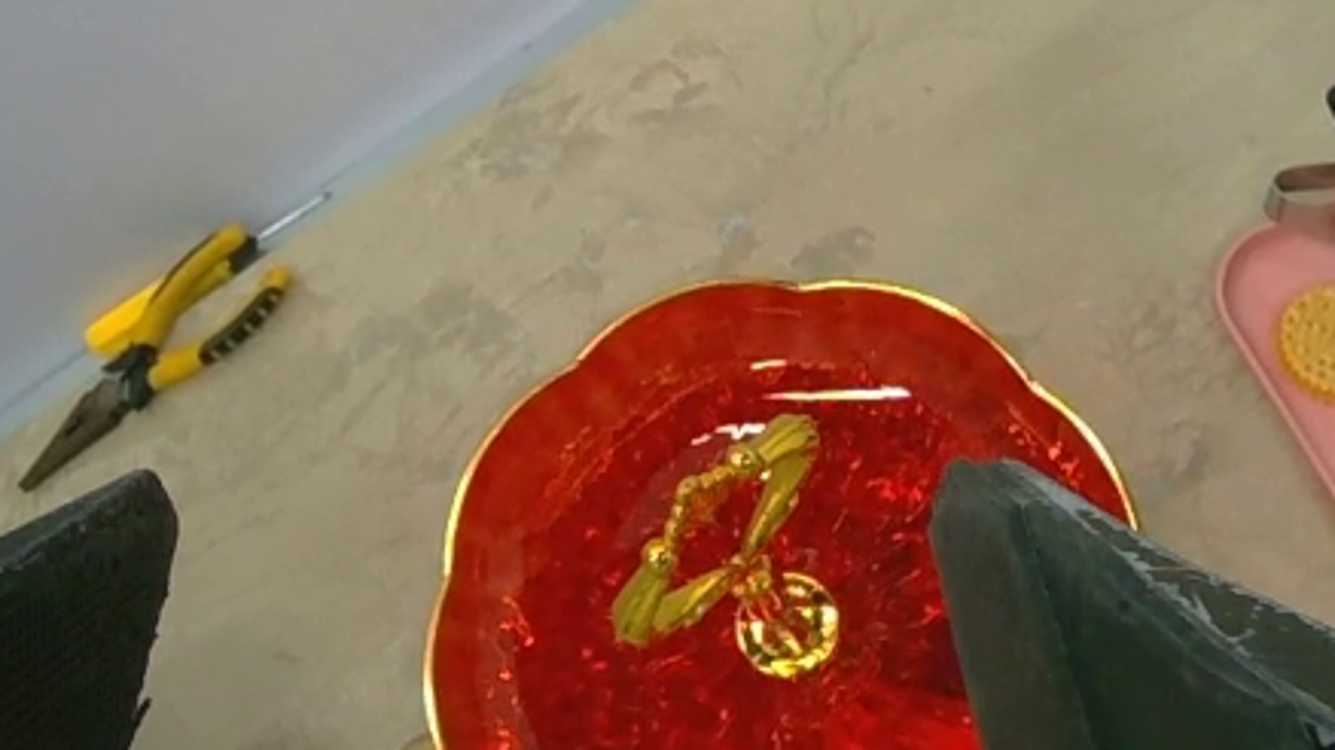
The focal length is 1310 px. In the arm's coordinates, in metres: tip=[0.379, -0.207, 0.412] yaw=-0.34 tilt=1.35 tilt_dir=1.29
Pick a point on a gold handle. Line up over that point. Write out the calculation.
Gold handle: at (781, 605)
Going straight down, the gripper lands at: (783, 739)
Gap right in the image ≈ 0.001 m
Gap up in the image ≈ 0.030 m
Image right, in the arm's axes = (cos(yaw), sin(yaw)) = (cos(-0.34), sin(-0.34)) = (0.943, -0.333)
Image up, in the arm's axes = (-sin(yaw), cos(yaw)) = (0.333, 0.943)
Move = gap right × image right + gap up × image up = 0.001 × (0.943, -0.333) + 0.030 × (0.333, 0.943) = (0.011, 0.028) m
Goal = tip + move = (0.379, -0.207) + (0.011, 0.028) = (0.390, -0.179) m
Distance to move = √(0.011² + 0.028²) = 0.030 m
Lined up already (within 0.02 m)? 0.030 ≥ 0.02, so no
